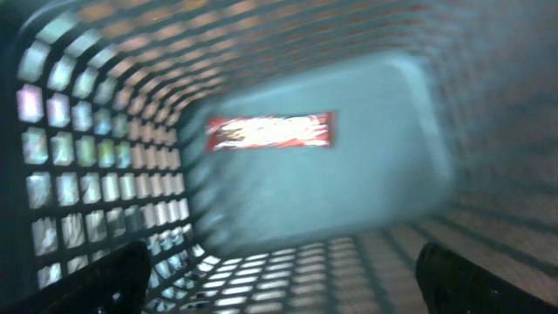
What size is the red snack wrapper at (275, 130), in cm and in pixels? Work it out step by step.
Actual size ≈ 18.1 cm
Opposite edges: (207, 134), (330, 128)
Size in the image = √((330 − 207)² + (134 − 128)²) = 123 px
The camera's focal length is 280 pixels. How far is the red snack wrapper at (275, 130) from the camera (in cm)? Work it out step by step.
Distance = focal length × actual size ÷ size in the image = 280 × 18.1 ÷ 123 = 41.2 cm
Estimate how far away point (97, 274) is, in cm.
7.2
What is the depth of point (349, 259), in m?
0.287
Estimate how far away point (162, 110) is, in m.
0.364
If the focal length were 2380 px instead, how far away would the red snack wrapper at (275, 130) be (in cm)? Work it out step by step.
Distance = focal length × actual size ÷ size in the image = 2380 × 18.1 ÷ 123 = 350.2 cm
